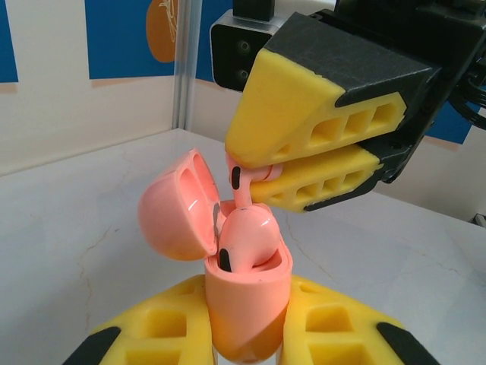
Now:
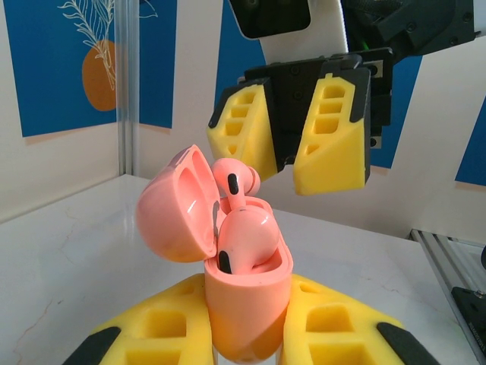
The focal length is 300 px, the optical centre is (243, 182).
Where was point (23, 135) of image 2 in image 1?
[90, 78]
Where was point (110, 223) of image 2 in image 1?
[163, 170]
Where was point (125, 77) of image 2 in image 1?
[186, 30]
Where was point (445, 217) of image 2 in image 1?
out of view
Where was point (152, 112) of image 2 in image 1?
[207, 67]
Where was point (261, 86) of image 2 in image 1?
moved
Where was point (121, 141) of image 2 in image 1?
[176, 95]
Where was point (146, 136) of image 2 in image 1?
[200, 92]
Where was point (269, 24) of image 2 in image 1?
moved
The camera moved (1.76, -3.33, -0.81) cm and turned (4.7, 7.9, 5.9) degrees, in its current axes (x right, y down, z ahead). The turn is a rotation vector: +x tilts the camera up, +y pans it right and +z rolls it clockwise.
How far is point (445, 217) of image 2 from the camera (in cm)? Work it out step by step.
Match in image 1: out of view, so can't triangulate
Depth ~ 63.5 cm
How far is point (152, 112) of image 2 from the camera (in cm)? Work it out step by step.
Match in image 1: (207, 67)
Lens distortion: small
Without the rotation = (207, 67) rotated by (-4.7, -7.9, -5.9) degrees = (155, 98)
Disparity in y = 98 - 112 = -14 px
Pixels from centre = 98 - 182 = -84 px
Depth = (focal length * move down - pixels from centre * move ahead) / disparity = (300 * (-3.33) - (-84) * (-0.81)) / (-14) = (-999 - 68.04) / (-14) = -1067.04 / (-14) = 76.2 cm
